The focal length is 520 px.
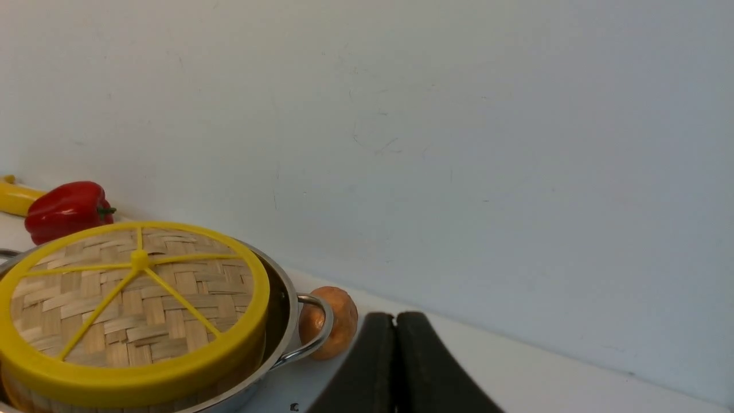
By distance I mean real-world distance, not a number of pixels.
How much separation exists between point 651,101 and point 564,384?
1.009 ft

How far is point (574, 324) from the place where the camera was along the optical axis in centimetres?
60.0

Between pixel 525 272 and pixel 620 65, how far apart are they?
0.24 m

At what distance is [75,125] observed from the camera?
69.7 centimetres

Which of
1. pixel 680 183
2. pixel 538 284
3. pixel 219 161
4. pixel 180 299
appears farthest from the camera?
pixel 219 161

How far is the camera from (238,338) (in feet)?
1.39

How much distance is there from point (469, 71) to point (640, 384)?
40.1cm

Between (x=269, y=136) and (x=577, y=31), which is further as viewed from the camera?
(x=269, y=136)

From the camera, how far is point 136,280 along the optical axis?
454 mm

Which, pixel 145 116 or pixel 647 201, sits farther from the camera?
pixel 145 116

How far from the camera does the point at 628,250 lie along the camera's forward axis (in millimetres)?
544

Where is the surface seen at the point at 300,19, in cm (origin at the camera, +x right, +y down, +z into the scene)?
(-8.1, -20.6, 54.6)

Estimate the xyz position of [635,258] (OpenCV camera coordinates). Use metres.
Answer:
(0.268, 0.045, 0.546)

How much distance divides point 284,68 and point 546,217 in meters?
0.33

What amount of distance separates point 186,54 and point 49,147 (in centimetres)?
28.0

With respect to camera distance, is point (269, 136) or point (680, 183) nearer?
point (680, 183)

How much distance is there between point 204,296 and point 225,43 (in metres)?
0.30

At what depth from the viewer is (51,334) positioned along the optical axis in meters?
0.39

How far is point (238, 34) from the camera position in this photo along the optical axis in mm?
574

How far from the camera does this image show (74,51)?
0.65 m

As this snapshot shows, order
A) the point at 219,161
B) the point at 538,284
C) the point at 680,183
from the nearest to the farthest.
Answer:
the point at 680,183 → the point at 538,284 → the point at 219,161

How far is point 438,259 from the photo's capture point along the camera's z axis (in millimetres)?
618

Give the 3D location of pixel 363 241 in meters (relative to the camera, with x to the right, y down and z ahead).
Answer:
(-0.018, 0.032, 0.640)
